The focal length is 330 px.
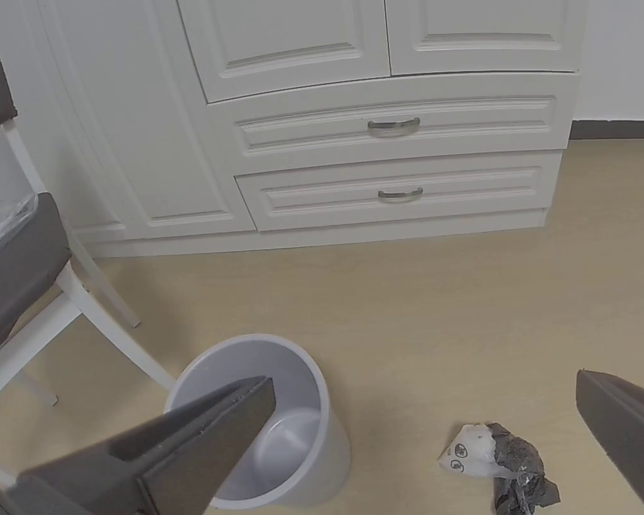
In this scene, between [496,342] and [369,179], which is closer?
[496,342]

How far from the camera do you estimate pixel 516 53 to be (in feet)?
1.559

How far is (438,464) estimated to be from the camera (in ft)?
1.604

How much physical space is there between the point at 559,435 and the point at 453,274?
0.430 m

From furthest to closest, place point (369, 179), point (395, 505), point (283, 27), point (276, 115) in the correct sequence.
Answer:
1. point (369, 179)
2. point (276, 115)
3. point (283, 27)
4. point (395, 505)

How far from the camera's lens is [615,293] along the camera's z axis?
0.568 metres

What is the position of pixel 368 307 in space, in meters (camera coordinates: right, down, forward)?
(0.105, 0.117, 0.760)

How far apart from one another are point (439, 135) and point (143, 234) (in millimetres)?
926

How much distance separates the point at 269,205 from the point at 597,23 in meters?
1.271

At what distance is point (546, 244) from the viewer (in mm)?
731

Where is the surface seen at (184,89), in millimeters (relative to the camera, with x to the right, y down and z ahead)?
(-315, -347, 664)

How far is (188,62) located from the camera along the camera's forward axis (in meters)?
0.620

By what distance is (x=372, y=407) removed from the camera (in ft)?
1.959

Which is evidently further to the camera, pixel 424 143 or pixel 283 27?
pixel 424 143

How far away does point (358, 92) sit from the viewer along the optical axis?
599 mm

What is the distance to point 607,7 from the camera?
64.4cm

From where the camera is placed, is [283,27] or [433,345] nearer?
[283,27]

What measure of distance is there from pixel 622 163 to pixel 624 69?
0.388m

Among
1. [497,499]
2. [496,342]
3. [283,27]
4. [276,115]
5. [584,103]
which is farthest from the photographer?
[584,103]

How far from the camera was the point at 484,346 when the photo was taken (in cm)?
60.8

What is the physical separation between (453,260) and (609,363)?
437mm

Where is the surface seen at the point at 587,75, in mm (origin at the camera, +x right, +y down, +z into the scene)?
(961, -682, 840)
